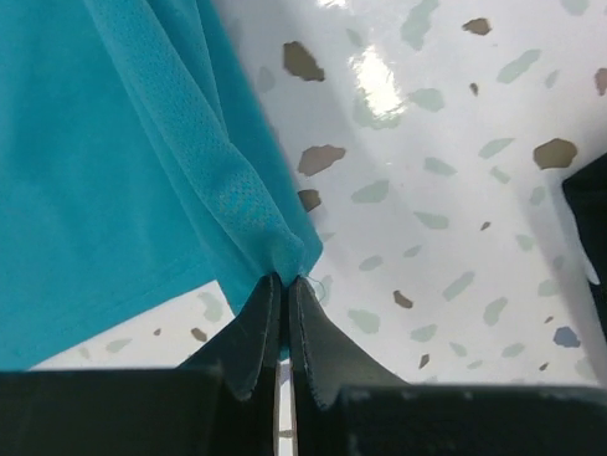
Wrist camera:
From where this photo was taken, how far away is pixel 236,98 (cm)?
18.6 cm

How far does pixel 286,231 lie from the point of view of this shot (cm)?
14.7 cm

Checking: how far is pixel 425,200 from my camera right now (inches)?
8.7 in

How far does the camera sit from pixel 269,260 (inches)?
5.9 in

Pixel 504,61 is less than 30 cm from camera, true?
yes

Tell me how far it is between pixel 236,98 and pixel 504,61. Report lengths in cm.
10.5 cm

